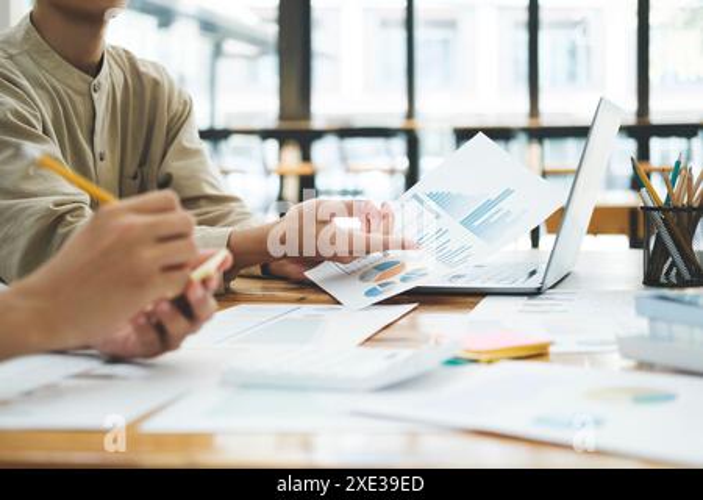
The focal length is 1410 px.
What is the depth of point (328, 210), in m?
1.466
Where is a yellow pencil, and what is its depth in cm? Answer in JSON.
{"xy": [111, 199], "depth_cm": 107.8}
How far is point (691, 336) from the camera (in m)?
1.118
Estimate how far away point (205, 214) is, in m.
1.733
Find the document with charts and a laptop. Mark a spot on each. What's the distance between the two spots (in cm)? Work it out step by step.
Document with charts: pixel (449, 225), depth: about 153.0 cm
Laptop: pixel (567, 236), depth: about 149.4 cm
Difference in the image plane: about 12.4 cm
Depth difference = 153.0 - 149.4 = 3.6 cm
Distance = sqrt(difference in the image plane^2 + depth difference^2) = sqrt(12.4^2 + 3.6^2) = 12.9 cm
